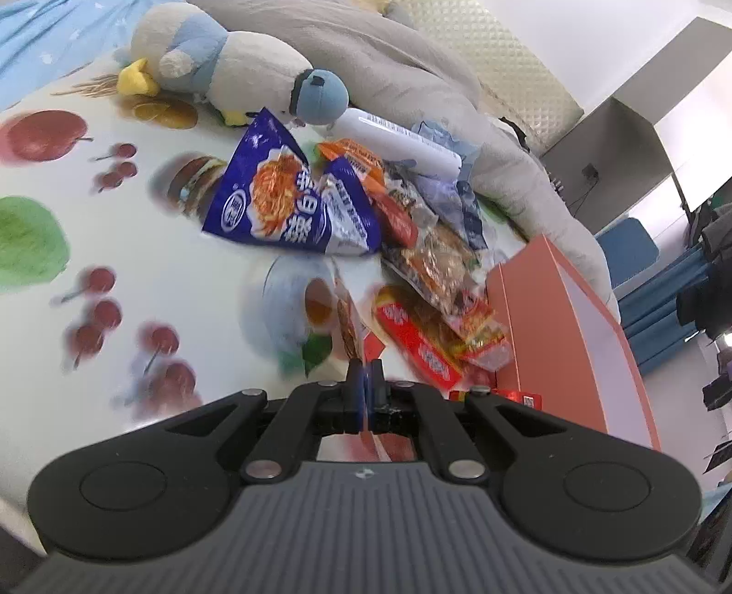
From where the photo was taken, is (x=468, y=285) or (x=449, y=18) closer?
(x=468, y=285)

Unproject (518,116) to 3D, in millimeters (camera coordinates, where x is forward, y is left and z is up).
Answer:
(1664, -890, 1047)

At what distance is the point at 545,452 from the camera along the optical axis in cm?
6.1

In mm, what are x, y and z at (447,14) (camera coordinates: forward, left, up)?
(1316, -428, 1479)

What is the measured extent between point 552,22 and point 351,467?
7.437 ft

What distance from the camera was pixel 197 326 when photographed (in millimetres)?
205

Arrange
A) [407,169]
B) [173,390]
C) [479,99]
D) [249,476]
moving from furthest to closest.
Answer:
1. [479,99]
2. [407,169]
3. [173,390]
4. [249,476]

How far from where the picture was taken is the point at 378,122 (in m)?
0.450

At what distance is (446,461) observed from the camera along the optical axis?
63 millimetres

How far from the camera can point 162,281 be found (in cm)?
20.4

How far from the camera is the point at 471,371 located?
369mm

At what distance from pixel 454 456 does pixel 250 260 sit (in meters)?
0.238

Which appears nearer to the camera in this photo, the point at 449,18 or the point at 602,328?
the point at 602,328

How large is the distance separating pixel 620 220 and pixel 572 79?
35.71 inches

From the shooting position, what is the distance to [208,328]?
0.209 m

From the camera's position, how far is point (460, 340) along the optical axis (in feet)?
1.183

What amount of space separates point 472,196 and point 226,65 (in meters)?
0.420
